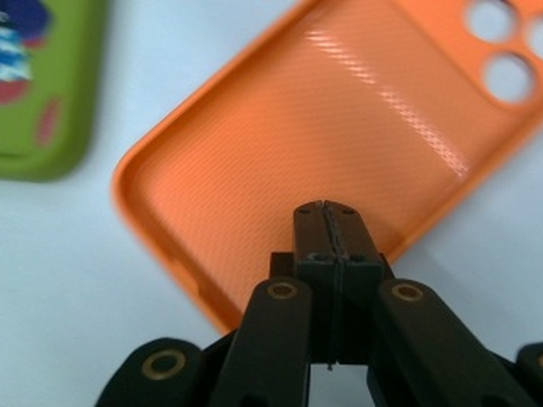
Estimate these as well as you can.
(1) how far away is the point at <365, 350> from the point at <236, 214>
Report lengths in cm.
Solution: About 5.7 centimetres
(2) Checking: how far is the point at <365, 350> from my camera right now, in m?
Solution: About 0.073 metres
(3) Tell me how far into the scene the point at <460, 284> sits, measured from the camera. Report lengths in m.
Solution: About 0.109 metres
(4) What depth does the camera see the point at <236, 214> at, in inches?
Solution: About 4.5 inches
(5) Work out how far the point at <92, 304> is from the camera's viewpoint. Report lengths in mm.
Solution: About 116 millimetres
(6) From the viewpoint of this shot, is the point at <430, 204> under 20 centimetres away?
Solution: Yes
